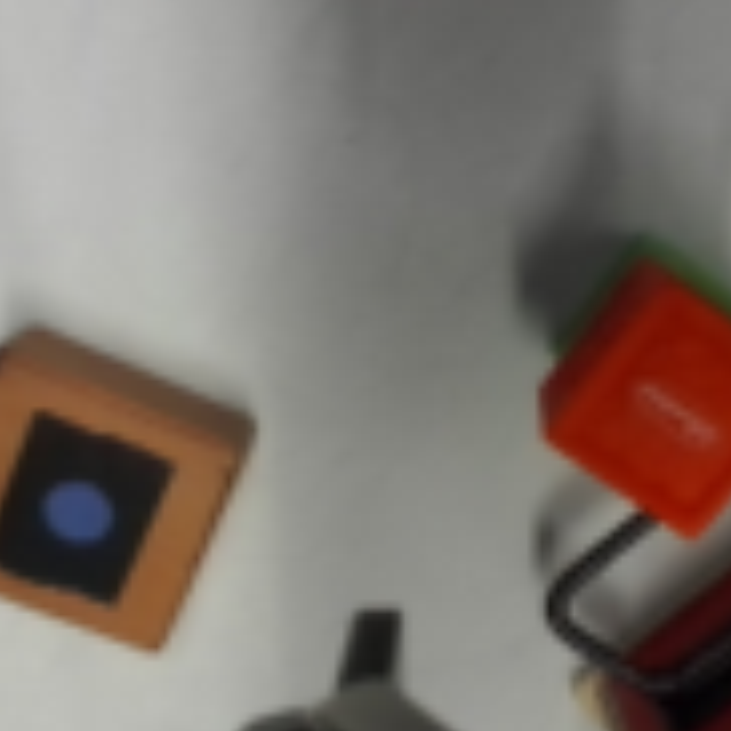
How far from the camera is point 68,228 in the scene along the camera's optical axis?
361 millimetres

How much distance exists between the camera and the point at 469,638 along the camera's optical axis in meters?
0.392

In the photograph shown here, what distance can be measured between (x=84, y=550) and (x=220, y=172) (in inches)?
5.52

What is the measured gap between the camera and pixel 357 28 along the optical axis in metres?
0.345

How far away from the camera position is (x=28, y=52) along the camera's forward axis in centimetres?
35.0

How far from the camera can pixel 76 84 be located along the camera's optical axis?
0.352 m

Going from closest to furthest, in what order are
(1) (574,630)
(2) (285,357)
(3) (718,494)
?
(3) (718,494)
(1) (574,630)
(2) (285,357)

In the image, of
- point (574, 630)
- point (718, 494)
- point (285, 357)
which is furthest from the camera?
point (285, 357)

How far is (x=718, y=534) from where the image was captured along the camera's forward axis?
37.6 cm

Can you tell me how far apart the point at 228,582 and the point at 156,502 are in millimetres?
64

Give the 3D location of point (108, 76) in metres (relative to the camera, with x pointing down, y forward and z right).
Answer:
(-0.094, 0.351, -0.084)

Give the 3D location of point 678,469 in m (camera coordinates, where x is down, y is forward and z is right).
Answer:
(0.029, 0.268, 0.089)

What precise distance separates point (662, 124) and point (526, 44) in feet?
0.181

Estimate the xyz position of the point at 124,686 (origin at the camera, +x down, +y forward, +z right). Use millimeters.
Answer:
(133, 398, -99)

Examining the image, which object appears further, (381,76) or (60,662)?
(60,662)

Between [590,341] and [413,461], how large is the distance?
11.2 cm

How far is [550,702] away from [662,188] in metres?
0.215

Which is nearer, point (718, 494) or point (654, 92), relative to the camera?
point (718, 494)

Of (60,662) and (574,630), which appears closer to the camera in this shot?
(574,630)

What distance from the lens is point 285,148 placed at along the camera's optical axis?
35.4 centimetres

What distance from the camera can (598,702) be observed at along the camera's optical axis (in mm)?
377

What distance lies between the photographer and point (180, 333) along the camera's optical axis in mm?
368

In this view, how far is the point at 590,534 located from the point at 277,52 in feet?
0.693
